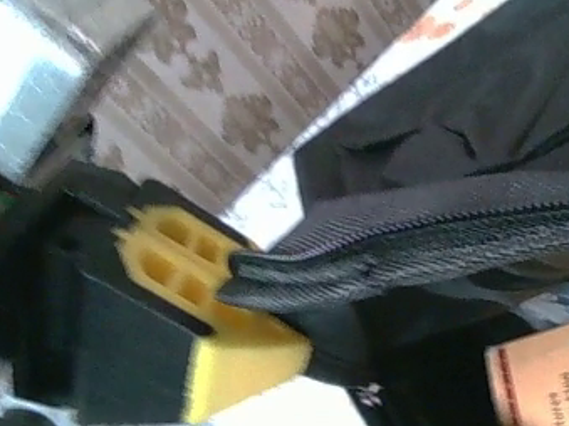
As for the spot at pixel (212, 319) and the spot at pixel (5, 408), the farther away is the spot at pixel (5, 408).
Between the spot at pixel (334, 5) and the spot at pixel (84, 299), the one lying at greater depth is the spot at pixel (334, 5).
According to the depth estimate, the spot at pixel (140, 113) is 71.2 cm from the camera.
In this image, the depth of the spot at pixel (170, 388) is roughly 18.4 cm.
